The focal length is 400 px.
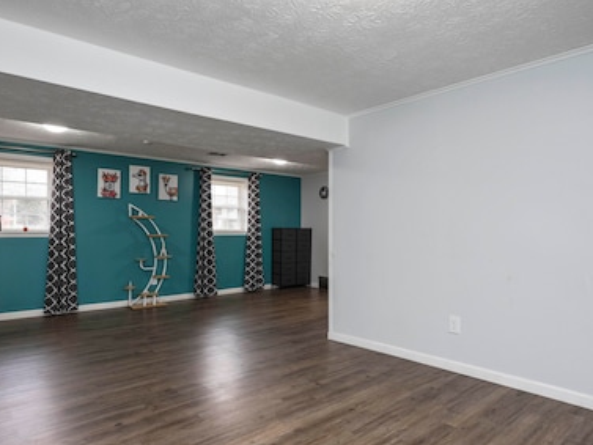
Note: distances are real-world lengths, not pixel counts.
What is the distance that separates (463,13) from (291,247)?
6.19 metres

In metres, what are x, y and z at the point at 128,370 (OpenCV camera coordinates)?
(-1.43, 1.27, 3.32)

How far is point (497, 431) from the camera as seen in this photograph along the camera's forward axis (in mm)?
2305

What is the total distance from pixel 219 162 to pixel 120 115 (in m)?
3.79

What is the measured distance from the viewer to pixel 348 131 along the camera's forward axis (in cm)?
425

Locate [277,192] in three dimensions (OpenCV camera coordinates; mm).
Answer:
(-398, -594, 8352)

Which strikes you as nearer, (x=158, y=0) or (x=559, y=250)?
(x=158, y=0)

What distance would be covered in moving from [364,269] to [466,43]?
2190mm

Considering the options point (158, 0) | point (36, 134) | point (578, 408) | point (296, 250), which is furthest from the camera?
point (296, 250)

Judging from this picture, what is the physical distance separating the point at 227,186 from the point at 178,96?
15.6ft

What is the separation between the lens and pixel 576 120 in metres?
2.77

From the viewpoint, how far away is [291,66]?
296 cm

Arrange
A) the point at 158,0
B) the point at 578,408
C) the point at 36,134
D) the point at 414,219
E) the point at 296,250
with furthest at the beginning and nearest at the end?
the point at 296,250, the point at 36,134, the point at 414,219, the point at 578,408, the point at 158,0

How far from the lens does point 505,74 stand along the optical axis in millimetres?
3099

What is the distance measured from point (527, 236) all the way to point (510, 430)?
4.44 ft

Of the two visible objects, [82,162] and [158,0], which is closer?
[158,0]

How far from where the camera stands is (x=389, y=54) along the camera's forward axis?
2.76m

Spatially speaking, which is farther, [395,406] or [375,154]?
[375,154]

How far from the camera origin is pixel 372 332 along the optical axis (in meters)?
3.94

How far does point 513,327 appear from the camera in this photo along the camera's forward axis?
9.79ft

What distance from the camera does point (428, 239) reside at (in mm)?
3521

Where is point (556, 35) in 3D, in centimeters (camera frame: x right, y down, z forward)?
(158, -113, 252)

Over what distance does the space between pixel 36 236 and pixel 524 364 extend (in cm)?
592
